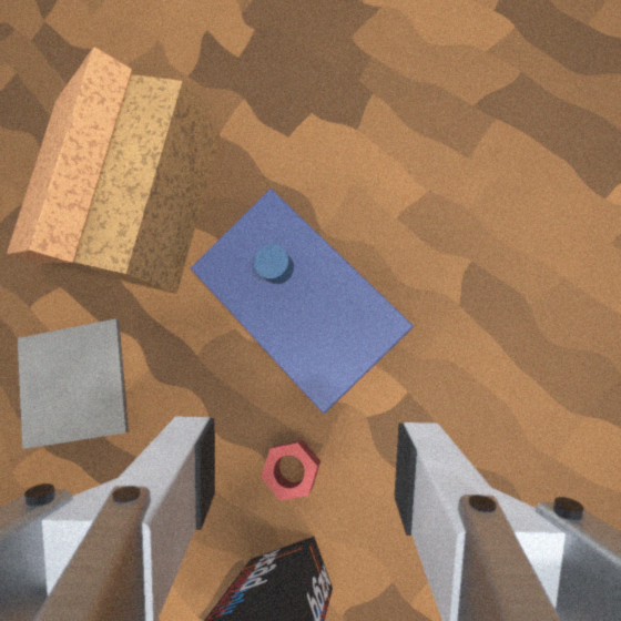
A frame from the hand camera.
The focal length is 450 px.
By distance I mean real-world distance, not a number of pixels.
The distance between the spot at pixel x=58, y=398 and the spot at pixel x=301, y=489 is 6.1 in.
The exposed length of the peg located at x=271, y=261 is 0.6 in.
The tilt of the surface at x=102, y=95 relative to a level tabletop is 51°.
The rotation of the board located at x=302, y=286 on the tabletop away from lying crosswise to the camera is 46°.
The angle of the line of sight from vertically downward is 13°.
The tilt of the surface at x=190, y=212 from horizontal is 90°.
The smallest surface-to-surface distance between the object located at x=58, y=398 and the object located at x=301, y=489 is 3.3 in.
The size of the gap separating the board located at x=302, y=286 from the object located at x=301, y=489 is 0.8 in.
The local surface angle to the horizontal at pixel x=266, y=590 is 90°.
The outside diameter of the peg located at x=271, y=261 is 0.7 in.
